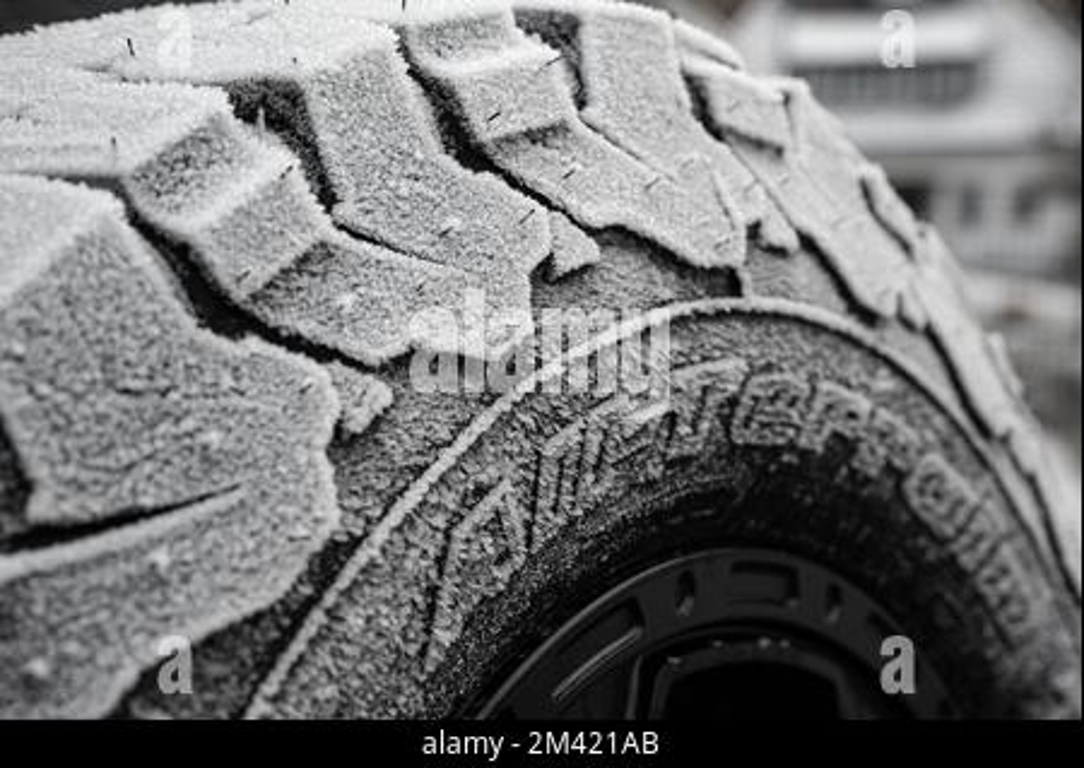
Seen from the camera, the wheel rim @ (x=719, y=651) lies at a depth of 1.36 m.
The z-distance from the camera to the surface at (x=743, y=282) is 1.34 m.
Between the surface at (x=776, y=439) and the surface at (x=333, y=497), the nearer to the camera turns out to be the surface at (x=333, y=497).
A string stretched from the surface at (x=776, y=439) to the wheel rim @ (x=719, y=651) would measure 0.17 m.
